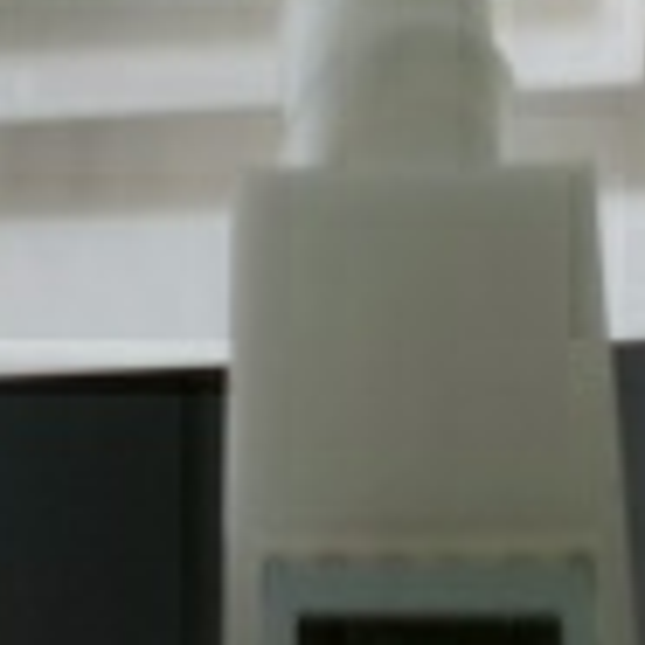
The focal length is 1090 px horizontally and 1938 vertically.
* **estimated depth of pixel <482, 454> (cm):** 8.2
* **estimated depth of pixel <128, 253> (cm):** 16.3
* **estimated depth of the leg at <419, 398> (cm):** 8.3
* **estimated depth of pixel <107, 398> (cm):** 22.2
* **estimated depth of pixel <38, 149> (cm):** 16.2
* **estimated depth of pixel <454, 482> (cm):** 8.1
